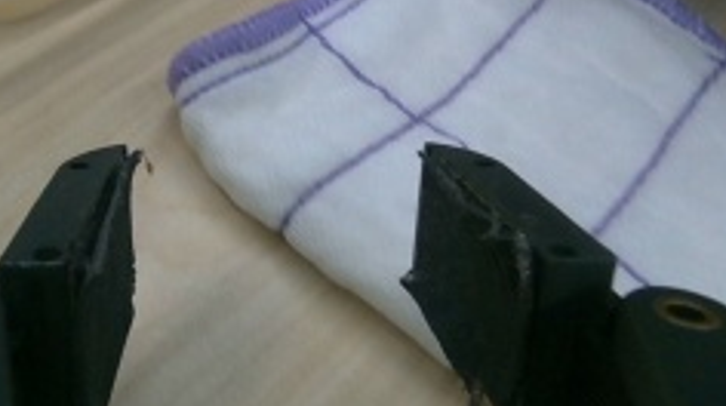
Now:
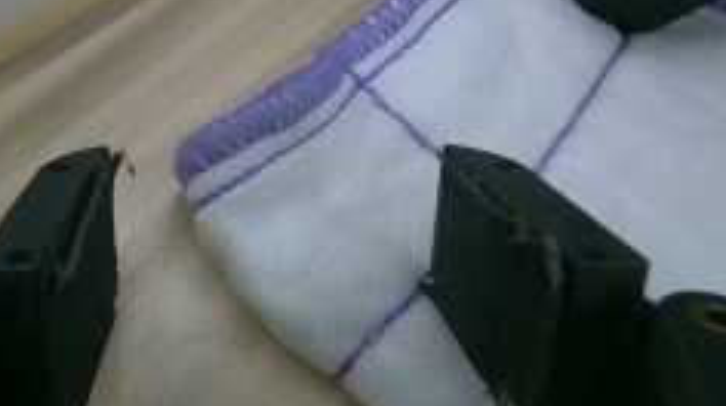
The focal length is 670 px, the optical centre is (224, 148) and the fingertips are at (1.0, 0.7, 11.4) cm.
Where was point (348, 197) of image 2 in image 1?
[297, 108]
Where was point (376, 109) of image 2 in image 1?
[323, 48]
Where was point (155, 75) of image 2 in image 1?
[157, 26]
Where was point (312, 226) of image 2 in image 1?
[269, 127]
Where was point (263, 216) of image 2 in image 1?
[231, 115]
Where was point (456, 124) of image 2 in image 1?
[384, 63]
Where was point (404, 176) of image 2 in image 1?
[341, 97]
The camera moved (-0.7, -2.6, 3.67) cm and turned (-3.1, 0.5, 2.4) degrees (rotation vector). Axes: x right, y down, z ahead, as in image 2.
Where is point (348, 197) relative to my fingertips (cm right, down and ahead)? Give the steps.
Same point in image 1: (297, 108)
Lens distortion: small
Corrected for the turn = (297, 108) rotated by (3.1, -0.5, -2.4) degrees = (289, 69)
Disparity in y = 69 - 197 = -128 px
Pixels from centre = 69 - 148 = -79 px
Depth = (focal length · move down - pixels from centre · move ahead) / disparity = (670 · (-2.6) - (-79) · 3.67) / (-128) = (-1742 - (-289.93)) / (-128) = -1452.07 / (-128) = 11.3 cm
Right of the camera = (x - centre x) · depth / focal length = (348 - 224) · 11.3 / 670 = 2.1 cm
Down from the camera = (y - centre y) · depth / focal length = (197 - 148) · 11.3 / 670 = 0.8 cm
From the fingertips = (right, down, depth) - fingertips = (2.1, 0.8, 11.3) - (1.0, 0.7, 11.4) = (1.1, 0.1, -0.1) cm
Between the fingers? yes
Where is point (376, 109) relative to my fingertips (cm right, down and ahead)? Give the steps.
Same point in image 1: (323, 48)
Lens distortion: small
Corrected for the turn = (323, 48) rotated by (3.1, -0.5, -2.4) degrees = (313, 7)
Disparity in y = 7 - 109 = -102 px
Pixels from centre = 7 - 148 = -141 px
Depth = (focal length · move down - pixels from centre · move ahead) / disparity = (670 · (-2.6) - (-141) · 3.67) / (-102) = (-1742 - (-517.47)) / (-102) = -1224.53 / (-102) = 12.0 cm
Right of the camera = (x - centre x) · depth / focal length = (376 - 224) · 12.0 / 670 = 2.7 cm
Down from the camera = (y - centre y) · depth / focal length = (109 - 148) · 12.0 / 670 = -0.7 cm
From the fingertips = (right, down, depth) - fingertips = (2.7, -0.7, 12.0) - (1.0, 0.7, 11.4) = (1.7, -1.4, 0.6) cm
Between the fingers? maybe
